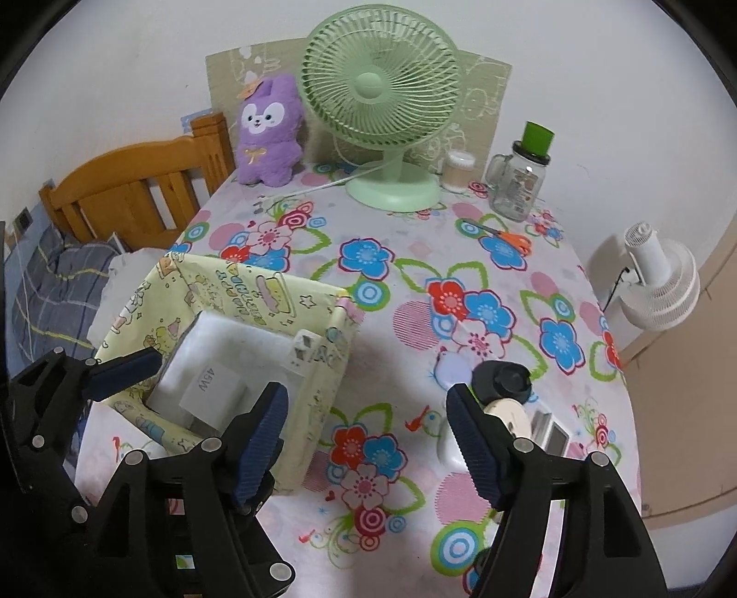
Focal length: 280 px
what is distance of the surface at <533, 132> to the camera
Report lengths in inches. Leave out the unit.
13.5
Which is the closer of the two, the surface at <442, 490> or the surface at <508, 112>?
surface at <442, 490>
Given the surface at <495, 143> and the surface at <437, 497>, return the one closer to the camera.
surface at <437, 497>
is the surface at <240, 348> more distant from the lens than the surface at <253, 451>
Return a boolean.
True
Calculate the distance from the surface at <442, 490> to the surface at <495, 143>. Report lengths in inches. Leave out the unit.
23.7
How far is the surface at <253, 451> away from the surface at <508, 112>, in inches? Leave out the unit.
24.9
